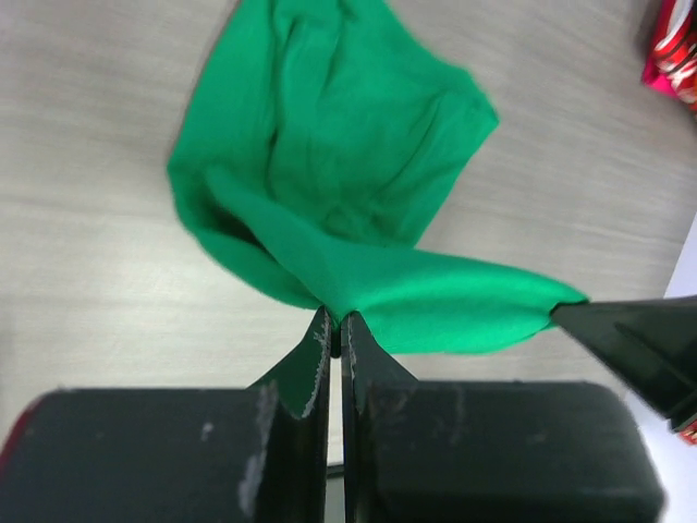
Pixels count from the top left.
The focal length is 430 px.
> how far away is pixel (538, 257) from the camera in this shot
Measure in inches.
19.1in.
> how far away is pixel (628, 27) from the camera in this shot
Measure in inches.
17.6in.
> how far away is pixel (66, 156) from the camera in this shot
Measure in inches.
10.4in.
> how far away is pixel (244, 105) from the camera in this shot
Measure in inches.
11.8in.
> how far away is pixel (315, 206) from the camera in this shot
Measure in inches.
13.3in.
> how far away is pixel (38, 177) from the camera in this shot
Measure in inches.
10.3in.
